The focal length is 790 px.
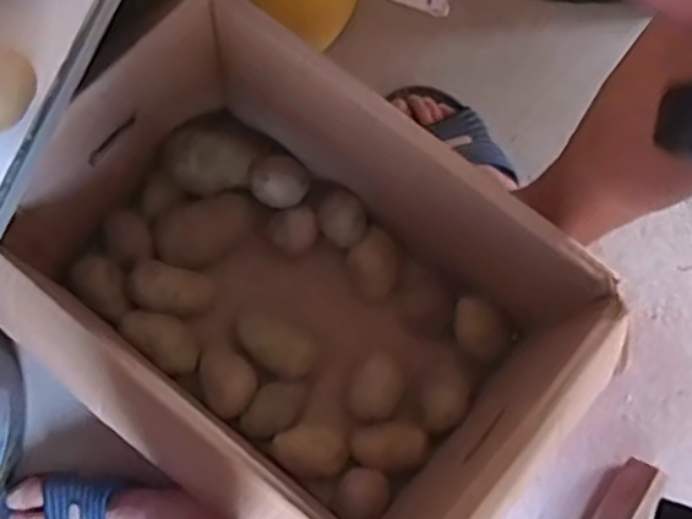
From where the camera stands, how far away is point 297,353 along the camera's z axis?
77.0cm

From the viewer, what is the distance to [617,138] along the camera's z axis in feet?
1.89

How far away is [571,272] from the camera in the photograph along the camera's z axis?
59.9 cm

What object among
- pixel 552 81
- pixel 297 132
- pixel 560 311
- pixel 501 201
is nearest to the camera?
pixel 501 201

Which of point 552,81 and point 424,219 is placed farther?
point 552,81

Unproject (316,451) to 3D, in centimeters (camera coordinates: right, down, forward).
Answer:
(-2.9, 18.1, 75.6)

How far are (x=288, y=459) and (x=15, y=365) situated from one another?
290mm

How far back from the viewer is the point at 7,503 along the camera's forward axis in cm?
71.7

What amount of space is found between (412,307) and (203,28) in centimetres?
33.0

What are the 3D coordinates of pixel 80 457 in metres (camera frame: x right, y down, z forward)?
(-0.267, 0.198, 0.778)

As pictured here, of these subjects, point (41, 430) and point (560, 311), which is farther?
point (41, 430)

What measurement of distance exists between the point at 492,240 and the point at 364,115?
14.2 centimetres

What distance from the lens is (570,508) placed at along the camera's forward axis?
802 mm

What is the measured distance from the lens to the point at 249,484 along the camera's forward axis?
21.43 inches

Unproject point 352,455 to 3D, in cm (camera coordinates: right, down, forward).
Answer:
(0.4, 18.5, 75.4)

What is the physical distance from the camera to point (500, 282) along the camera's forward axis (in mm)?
714

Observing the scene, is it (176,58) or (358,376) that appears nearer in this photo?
(176,58)

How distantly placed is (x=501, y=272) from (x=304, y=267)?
0.20 m

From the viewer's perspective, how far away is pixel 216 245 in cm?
78.0

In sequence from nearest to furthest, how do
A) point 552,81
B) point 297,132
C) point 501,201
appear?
point 501,201 → point 297,132 → point 552,81

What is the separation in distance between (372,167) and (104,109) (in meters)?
0.23

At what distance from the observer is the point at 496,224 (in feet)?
2.03

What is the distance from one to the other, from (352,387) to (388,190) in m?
0.20
